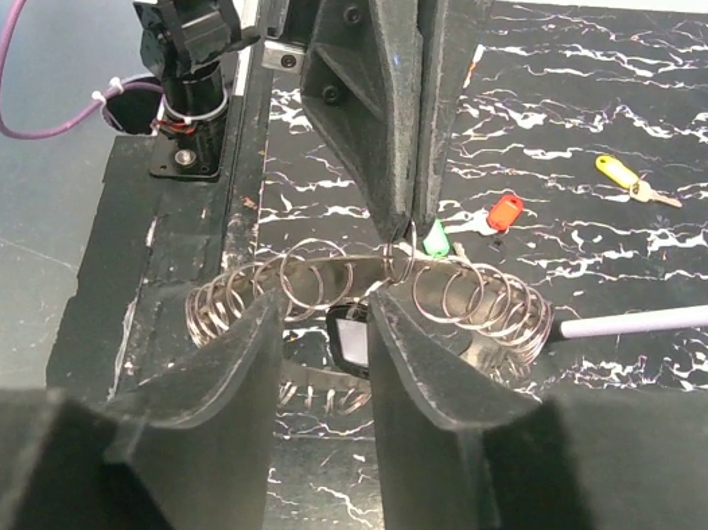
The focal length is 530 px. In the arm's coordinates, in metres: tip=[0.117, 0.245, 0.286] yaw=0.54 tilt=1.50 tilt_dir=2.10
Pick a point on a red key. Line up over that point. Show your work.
Red key: at (508, 210)
Going straight down, the gripper lands at: (303, 492)
Offset right in the picture ≈ 0.192 m
Offset up in the picture ≈ 0.250 m
Picture right, in the arm's axes = (cos(yaw), sin(yaw)) = (cos(0.54), sin(0.54)) = (0.858, 0.514)
Picture up, in the arm's axes = (-sin(yaw), cos(yaw)) = (-0.514, 0.858)
Move = offset right × picture right + offset up × picture up = 0.192 × (0.858, 0.514) + 0.250 × (-0.514, 0.858) = (0.036, 0.313) m
New position = tip + move = (0.117, 0.245) + (0.036, 0.313) = (0.153, 0.558) m
Distance to move = √(0.036² + 0.313²) = 0.315 m
Lined up to begin with (within 0.02 m)? 0.315 ≥ 0.02, so no
